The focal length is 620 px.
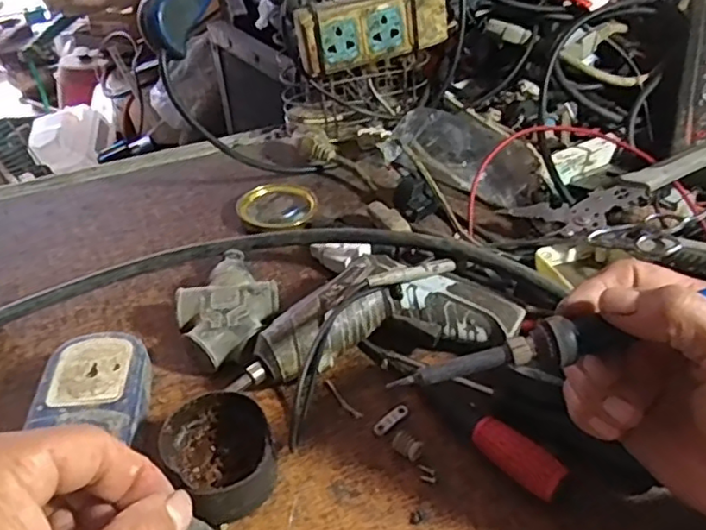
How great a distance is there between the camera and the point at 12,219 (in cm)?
53.5

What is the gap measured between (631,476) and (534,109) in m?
0.335

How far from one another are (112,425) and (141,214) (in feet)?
0.826

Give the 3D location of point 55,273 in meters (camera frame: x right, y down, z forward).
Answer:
(-0.232, 0.006, 0.484)

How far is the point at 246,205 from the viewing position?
1.736 ft

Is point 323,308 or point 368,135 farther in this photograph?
point 368,135

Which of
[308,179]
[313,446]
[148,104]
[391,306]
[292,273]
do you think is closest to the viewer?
[313,446]

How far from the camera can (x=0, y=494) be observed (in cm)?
19.0

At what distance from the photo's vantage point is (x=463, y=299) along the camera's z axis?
40.4cm

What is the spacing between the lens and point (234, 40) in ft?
3.395

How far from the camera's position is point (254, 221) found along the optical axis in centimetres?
51.7

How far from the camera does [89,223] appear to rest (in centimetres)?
53.4

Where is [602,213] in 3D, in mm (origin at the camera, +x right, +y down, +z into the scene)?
(189, -39, 467)

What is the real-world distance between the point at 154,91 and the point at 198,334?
1580 mm

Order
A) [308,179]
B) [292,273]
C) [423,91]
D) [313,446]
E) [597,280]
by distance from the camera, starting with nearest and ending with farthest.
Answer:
[597,280]
[313,446]
[292,273]
[308,179]
[423,91]

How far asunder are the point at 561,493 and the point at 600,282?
12.8 centimetres

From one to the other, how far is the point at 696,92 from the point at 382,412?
0.391m

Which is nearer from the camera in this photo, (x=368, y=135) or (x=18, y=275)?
(x=18, y=275)

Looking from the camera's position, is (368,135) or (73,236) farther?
(368,135)

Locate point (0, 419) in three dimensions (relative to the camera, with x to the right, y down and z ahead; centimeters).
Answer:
(-21.9, 9.6, 38.4)

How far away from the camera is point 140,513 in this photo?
0.707ft

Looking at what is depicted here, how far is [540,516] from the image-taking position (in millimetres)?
332

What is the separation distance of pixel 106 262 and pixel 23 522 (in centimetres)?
32.5
